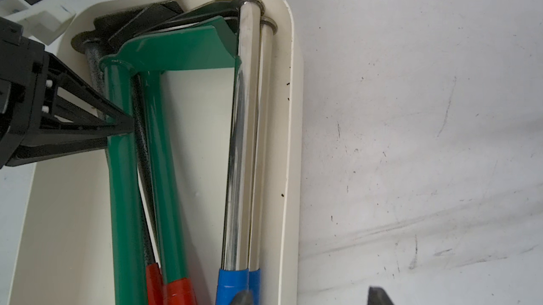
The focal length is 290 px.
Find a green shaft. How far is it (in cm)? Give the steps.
Location: (165, 188)
Edge pixels: (154, 71), (174, 280)
Apparent span = sqrt((174 - 154)^2 + (280 - 71)^2) = 210 px
Actual span: about 21.8 cm
Depth = focal length * actual span / apparent span = 290 * 21.8 / 210 = 30.1 cm
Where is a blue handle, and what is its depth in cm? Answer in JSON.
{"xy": [233, 280], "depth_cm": 23.7}
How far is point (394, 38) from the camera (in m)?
0.318
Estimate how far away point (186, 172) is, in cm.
32.5
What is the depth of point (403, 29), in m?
0.319
